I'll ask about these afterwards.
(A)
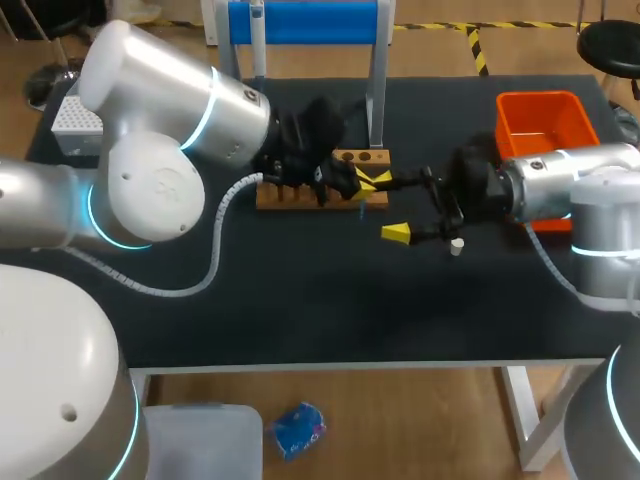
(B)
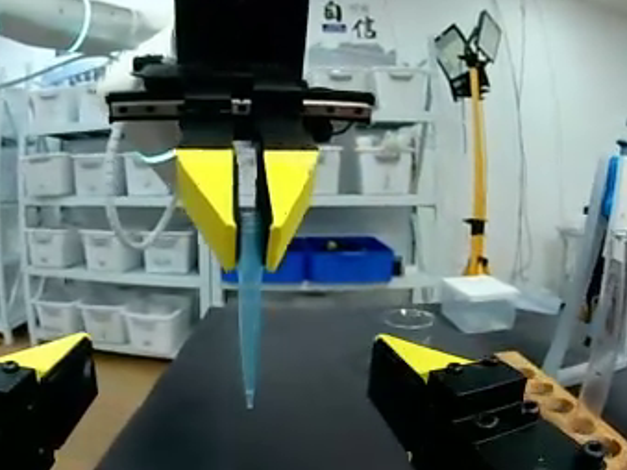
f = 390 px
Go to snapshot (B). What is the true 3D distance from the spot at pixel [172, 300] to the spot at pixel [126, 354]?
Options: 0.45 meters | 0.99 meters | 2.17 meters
0.45 meters
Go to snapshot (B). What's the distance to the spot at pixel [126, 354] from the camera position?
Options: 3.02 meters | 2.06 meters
2.06 meters
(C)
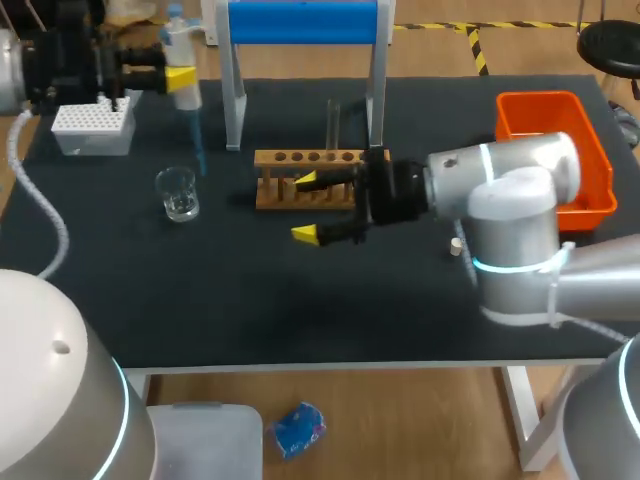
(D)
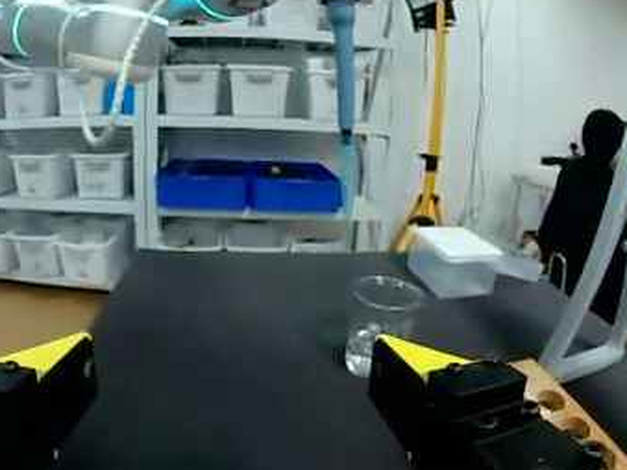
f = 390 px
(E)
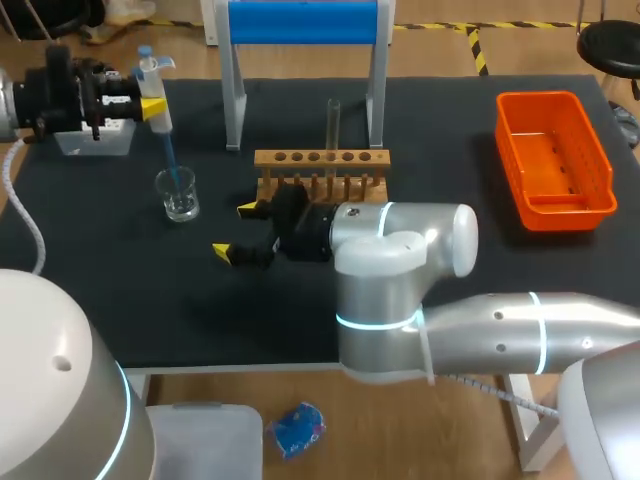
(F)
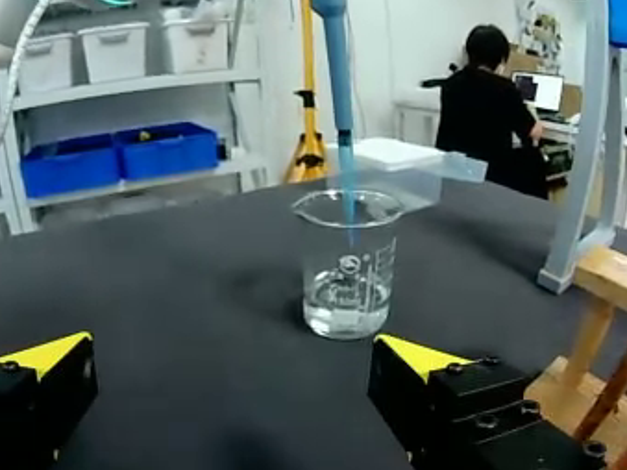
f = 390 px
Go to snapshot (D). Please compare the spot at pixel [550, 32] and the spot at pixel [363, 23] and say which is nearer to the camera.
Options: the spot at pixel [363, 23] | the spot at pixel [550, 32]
the spot at pixel [363, 23]
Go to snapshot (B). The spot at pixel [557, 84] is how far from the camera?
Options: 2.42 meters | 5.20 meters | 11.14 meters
2.42 meters
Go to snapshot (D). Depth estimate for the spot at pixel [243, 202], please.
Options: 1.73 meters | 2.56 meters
1.73 meters
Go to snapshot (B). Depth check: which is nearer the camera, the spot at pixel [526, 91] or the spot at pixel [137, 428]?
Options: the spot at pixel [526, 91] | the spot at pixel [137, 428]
the spot at pixel [137, 428]
